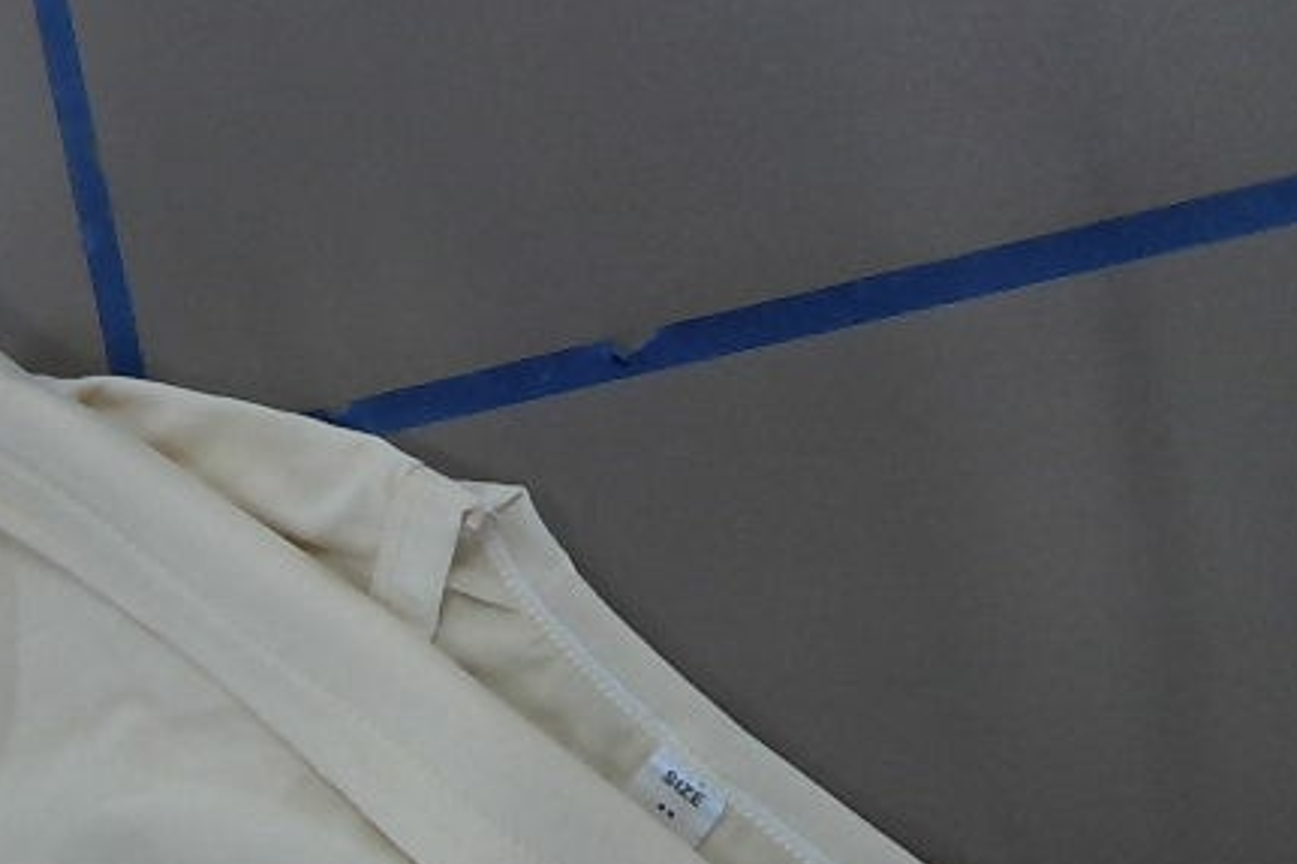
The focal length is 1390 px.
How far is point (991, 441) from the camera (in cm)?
30.0
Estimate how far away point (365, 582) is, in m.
0.335
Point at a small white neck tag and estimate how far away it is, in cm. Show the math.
Location: (669, 787)
Opposite edges: (643, 767), (714, 823)
Size in pixels = sqrt((714 - 643)^2 + (823 - 767)^2) = 90 px
Real size: about 2.0 cm
Distance from the camera = focal length * real size / size in pixels = 1390 * 2.0 / 90 = 30.9 cm
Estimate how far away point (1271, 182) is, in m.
0.289
